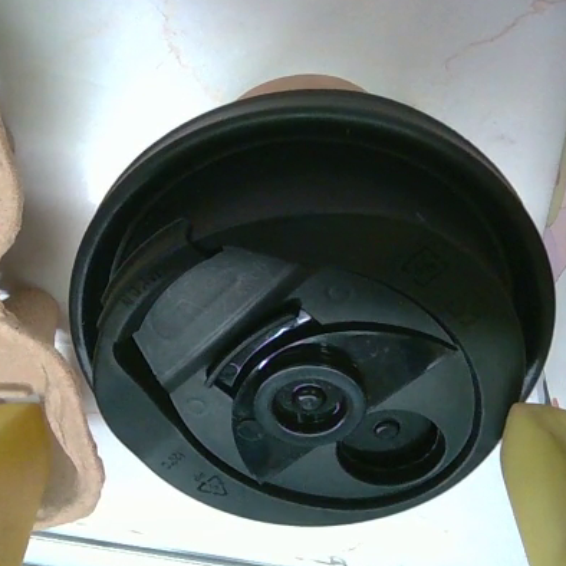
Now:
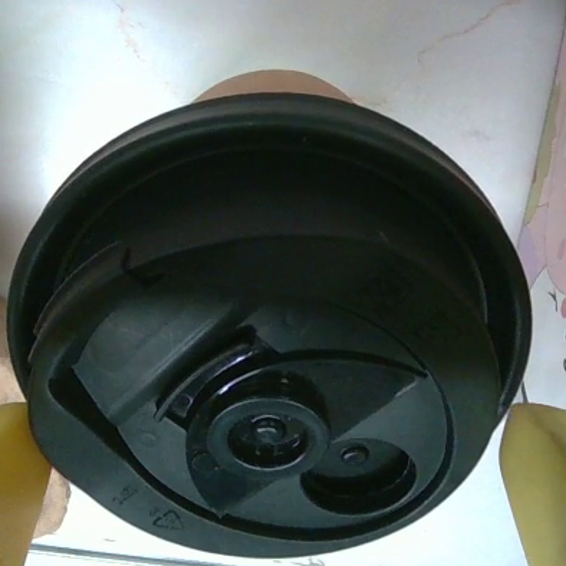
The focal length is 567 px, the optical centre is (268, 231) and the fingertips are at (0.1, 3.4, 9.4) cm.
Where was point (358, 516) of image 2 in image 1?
[389, 487]
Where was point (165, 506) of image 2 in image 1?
[210, 471]
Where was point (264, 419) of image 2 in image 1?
[306, 387]
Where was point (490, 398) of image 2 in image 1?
[516, 374]
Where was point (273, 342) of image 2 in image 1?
[316, 314]
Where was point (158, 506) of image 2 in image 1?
[203, 471]
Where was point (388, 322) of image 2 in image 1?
[423, 297]
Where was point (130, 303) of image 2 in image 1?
[189, 275]
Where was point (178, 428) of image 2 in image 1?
[226, 396]
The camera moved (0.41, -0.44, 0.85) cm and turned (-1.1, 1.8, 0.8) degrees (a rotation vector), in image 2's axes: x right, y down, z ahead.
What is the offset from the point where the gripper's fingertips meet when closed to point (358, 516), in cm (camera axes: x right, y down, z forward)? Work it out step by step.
Match in image 1: (389, 487)
Lens distortion: small
Corrected for the turn = (389, 487) rotated by (1.1, -1.8, -0.8) degrees = (373, 471)
Disparity in y = 471 − 516 = -45 px
Pixels from centre = 471 − 231 = 240 px
Depth = (focal length × move down − pixels from centre × move ahead) ÷ disparity = (567 × (-0.44) − 240 × 0.85) ÷ (-45) = (-249.48 − 204) ÷ (-45) = -453.48 ÷ (-45) = 10.1 cm
Right of the camera = (x − centre x) × depth ÷ focal length = (358 − 268) × 10.1 ÷ 567 = 1.6 cm
Down from the camera = (y − centre y) × depth ÷ focal length = (516 − 231) × 10.1 ÷ 567 = 5.1 cm
From the fingertips = (right, down, depth) − fingertips = (1.6, 5.1, 10.1) − (0.1, 3.4, 9.4) = (1.5, 1.7, 0.7) cm
Would closing now pinch that exact spot? no
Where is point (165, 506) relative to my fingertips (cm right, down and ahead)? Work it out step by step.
Match in image 1: (210, 471)
Lens distortion: small
Corrected for the turn = (210, 471) rotated by (1.1, -1.8, -0.8) degrees = (196, 460)
Disparity in y = 460 − 506 = -46 px
Pixels from centre = 460 − 231 = 229 px
Depth = (focal length × move down − pixels from centre × move ahead) ÷ disparity = (567 × (-0.44) − 229 × 0.85) ÷ (-46) = (-249.48 − 194.65) ÷ (-46) = -444.13 ÷ (-46) = 9.7 cm
Right of the camera = (x − centre x) × depth ÷ focal length = (165 − 268) × 9.7 ÷ 567 = -1.8 cm
Down from the camera = (y − centre y) × depth ÷ focal length = (506 − 231) × 9.7 ÷ 567 = 4.7 cm
From the fingertips = (right, down, depth) − fingertips = (-1.8, 4.7, 9.7) − (0.1, 3.4, 9.4) = (-1.9, 1.3, 0.3) cm
Would closing now pinch that exact spot? maybe
